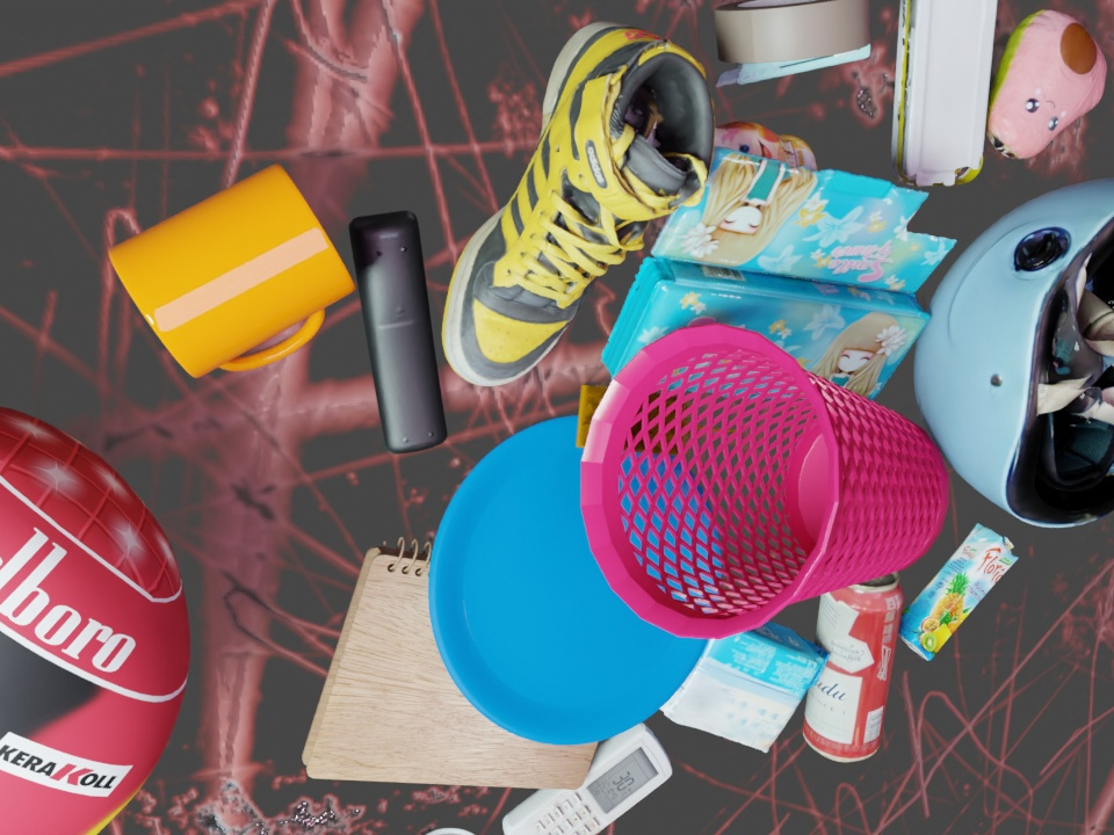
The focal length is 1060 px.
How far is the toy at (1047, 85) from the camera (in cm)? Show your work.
Edge pixels: (1036, 11), (1036, 156)
True size across the line of sight ≈ 10.7 cm
Size in pixels = 156 - 11 = 145 px
Distance = focal length * true size / size in pixels = 1060 * 10.7 / 145 = 78.2 cm
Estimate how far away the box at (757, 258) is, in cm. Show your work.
Edge pixels: (603, 362), (954, 240)
True size across the line of sight ≈ 25.0 cm
Size in pixels = sqrt((954 - 603)^2 + (362 - 240)^2) = 372 px
Distance = focal length * true size / size in pixels = 1060 * 25.0 / 372 = 71.2 cm
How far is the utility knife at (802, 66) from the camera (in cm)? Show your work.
Edge pixels: (718, 78), (871, 54)
True size across the line of sight ≈ 10.3 cm
Size in pixels = sqrt((871 - 718)^2 + (78 - 54)^2) = 155 px
Distance = focal length * true size / size in pixels = 1060 * 10.3 / 155 = 70.4 cm
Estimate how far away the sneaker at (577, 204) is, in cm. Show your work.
Edge pixels: (669, 41), (499, 385)
True size across the line of sight ≈ 22.5 cm
Size in pixels = sqrt((669 - 499)^2 + (385 - 41)^2) = 384 px
Distance = focal length * true size / size in pixels = 1060 * 22.5 / 384 = 62.1 cm
